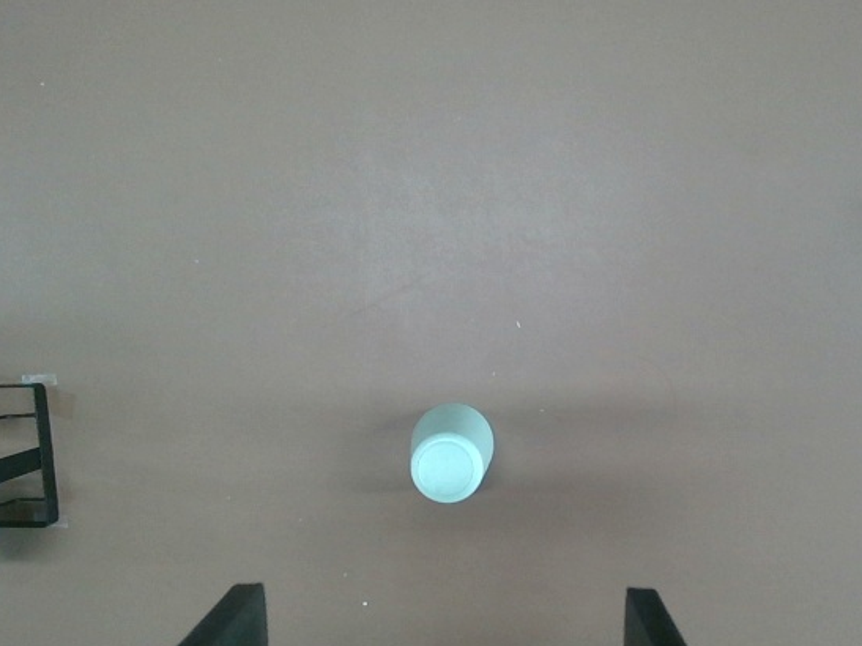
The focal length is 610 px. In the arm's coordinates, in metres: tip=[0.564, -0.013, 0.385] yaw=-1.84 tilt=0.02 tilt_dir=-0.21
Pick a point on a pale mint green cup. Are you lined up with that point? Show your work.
Pale mint green cup: pixel (451, 437)
Where the gripper would land: (477, 405)
Offset right in the image ~ -0.018 m
Offset up in the image ~ -0.012 m
Image right, in the arm's axes = (cos(yaw), sin(yaw)) = (cos(-1.84), sin(-1.84)) = (-0.266, -0.964)
Image up, in the arm's axes = (-sin(yaw), cos(yaw)) = (0.964, -0.266)
Move = offset right * image right + offset up * image up = -0.018 * (-0.266, -0.964) + (-0.012) * (0.964, -0.266) = (-0.007, 0.021) m
New position = tip + move = (0.564, -0.013) + (-0.007, 0.021) = (0.557, 0.008) m
Distance to move = sqrt((-0.007)**2 + 0.021**2) = 0.022 m
Lined up (within 0.02 m)? 0.022 >= 0.02, so no
